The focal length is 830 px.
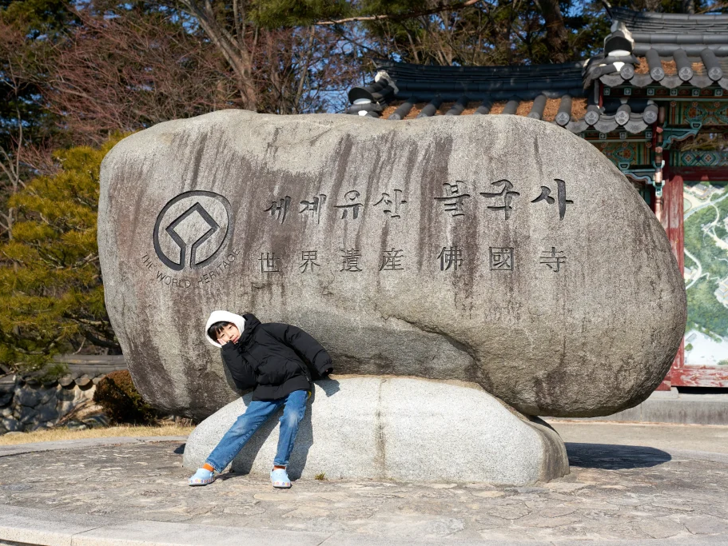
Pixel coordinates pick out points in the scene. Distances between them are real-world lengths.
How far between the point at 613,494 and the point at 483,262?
5.67ft

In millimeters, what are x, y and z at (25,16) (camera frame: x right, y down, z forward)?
(-7149, -5413, 17537)

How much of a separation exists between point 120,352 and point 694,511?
12476 mm

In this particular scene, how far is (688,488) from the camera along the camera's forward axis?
5597mm

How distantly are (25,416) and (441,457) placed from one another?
10149mm

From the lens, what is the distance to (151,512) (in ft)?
15.2

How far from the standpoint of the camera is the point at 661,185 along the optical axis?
35.0 feet

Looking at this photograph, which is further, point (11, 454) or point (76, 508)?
point (11, 454)

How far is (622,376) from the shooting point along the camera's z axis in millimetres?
5749

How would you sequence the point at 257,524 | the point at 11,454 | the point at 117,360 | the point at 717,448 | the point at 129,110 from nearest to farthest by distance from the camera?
the point at 257,524 → the point at 11,454 → the point at 717,448 → the point at 117,360 → the point at 129,110

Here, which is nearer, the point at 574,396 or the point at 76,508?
the point at 76,508

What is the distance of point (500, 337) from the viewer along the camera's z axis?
5693mm

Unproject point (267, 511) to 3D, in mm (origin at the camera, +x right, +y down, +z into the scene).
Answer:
(-548, 1351, 4703)

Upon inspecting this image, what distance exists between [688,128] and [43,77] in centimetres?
1280

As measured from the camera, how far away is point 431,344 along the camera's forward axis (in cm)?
587

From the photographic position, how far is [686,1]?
17062 mm

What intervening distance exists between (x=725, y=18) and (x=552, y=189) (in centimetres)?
702

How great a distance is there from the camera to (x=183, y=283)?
6.23m

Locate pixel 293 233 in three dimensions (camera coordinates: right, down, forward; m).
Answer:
(-0.51, -0.29, 6.07)

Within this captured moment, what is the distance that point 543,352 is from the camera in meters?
5.70

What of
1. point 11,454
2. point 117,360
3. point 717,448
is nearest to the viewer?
point 11,454

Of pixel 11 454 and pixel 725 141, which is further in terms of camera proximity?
pixel 725 141

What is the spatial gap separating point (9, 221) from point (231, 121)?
38.3 feet
